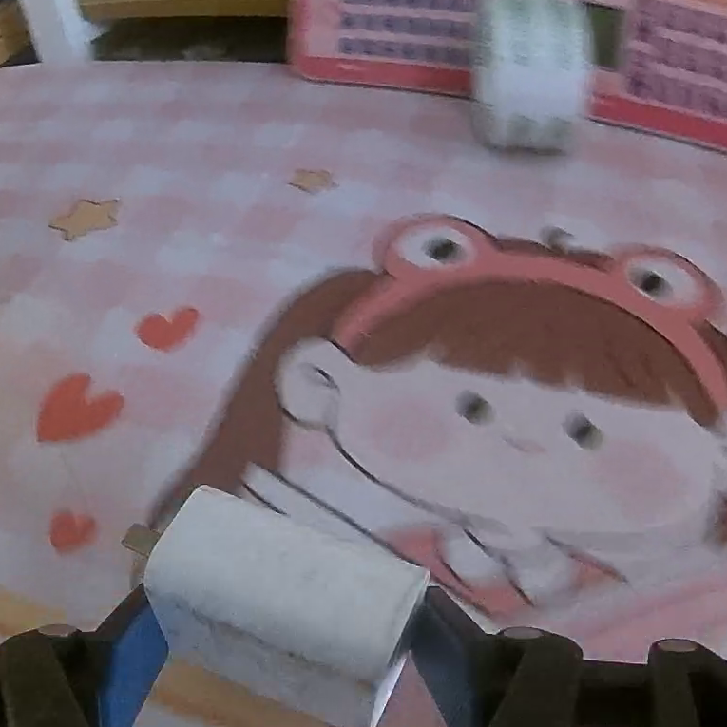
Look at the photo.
> If the tape roll at (534,54) stays put and the larger white charger block at (301,616) is nudged sideways toward it, is the larger white charger block at (301,616) nudged right or left?
right
> Making a collage where they overlap and the real depth order is kept, which of the tape roll at (534,54) or the larger white charger block at (301,616) goes in front?
the larger white charger block
> Which way should the wrist camera pan, left or right, to push the tape roll at (534,54) out of the image soonest?
left
> If this photo were converted to a disparity image with closer points shown lighter, which would be lighter, the larger white charger block at (301,616) or the tape roll at (534,54)?
the larger white charger block
